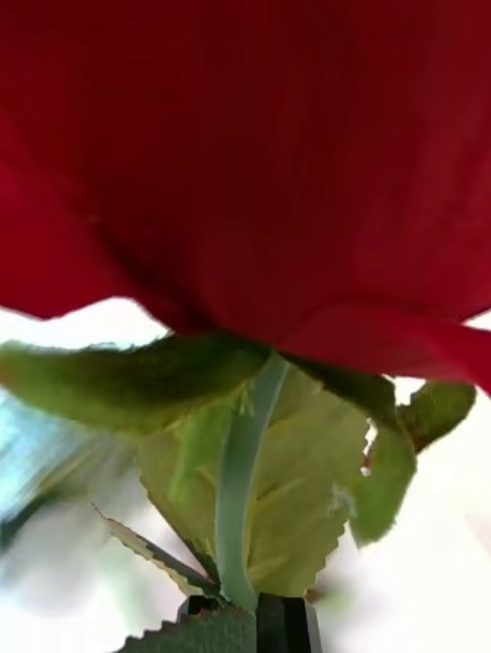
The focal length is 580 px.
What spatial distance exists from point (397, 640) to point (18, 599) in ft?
0.66

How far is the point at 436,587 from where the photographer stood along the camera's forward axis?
326mm

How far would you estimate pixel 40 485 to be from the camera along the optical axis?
30.9 centimetres

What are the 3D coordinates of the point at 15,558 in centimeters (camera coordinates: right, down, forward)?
(-11.8, 12.0, 29.5)

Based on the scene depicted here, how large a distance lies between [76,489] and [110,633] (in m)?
0.07

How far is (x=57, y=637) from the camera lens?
0.28 m

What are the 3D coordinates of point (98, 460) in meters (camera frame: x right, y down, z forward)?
(-0.081, 0.074, 0.317)

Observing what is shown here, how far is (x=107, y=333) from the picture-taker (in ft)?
1.13

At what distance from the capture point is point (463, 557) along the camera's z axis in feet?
1.10

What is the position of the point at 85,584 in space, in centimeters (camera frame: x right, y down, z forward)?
(-8.2, 13.4, 29.6)

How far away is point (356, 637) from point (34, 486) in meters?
0.19

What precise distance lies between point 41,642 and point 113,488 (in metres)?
0.08

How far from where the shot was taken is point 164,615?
296 mm

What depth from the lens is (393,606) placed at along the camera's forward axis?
1.043ft

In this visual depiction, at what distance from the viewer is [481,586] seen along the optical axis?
33.1cm

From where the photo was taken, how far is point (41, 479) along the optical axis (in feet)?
1.02
